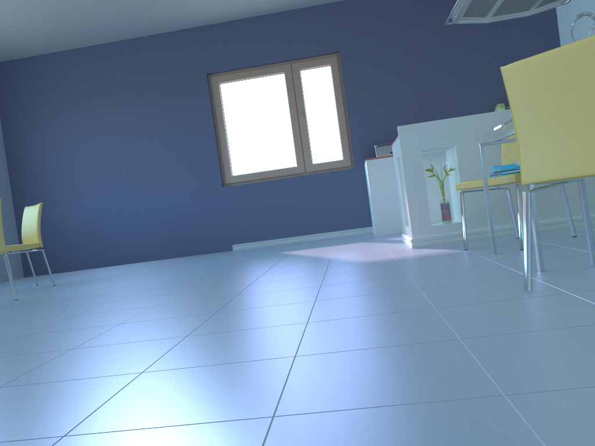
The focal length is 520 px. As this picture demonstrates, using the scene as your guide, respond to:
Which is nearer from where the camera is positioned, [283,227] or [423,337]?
[423,337]

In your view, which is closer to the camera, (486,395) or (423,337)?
(486,395)

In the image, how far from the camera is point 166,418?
3.12ft

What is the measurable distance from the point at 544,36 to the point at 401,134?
3.03m

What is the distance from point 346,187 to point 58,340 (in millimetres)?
4051

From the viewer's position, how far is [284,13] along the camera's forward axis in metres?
5.57

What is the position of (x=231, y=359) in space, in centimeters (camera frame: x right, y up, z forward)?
(-17, -34, 129)

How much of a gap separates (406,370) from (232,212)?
4.79 meters

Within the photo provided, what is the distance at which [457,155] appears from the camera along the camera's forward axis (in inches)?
130

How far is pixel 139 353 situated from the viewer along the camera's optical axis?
4.90ft

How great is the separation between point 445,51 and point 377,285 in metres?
4.08

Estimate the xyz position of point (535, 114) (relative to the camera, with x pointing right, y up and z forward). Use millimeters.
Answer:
(707, 322, 1530)

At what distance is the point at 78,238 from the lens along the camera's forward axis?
5913mm

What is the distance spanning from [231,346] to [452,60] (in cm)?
484

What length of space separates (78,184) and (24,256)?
107 cm

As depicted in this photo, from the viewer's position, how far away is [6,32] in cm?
515

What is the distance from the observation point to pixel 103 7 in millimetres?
4884

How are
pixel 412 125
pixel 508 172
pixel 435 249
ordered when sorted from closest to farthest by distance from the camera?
pixel 508 172 < pixel 435 249 < pixel 412 125

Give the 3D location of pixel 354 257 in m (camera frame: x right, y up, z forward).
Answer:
(0.37, -0.22, 3.29)

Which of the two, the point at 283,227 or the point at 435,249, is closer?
the point at 435,249

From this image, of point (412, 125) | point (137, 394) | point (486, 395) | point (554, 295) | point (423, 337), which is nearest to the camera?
point (486, 395)

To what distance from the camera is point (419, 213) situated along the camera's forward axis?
3345 millimetres

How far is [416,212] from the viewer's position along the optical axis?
3.35 metres
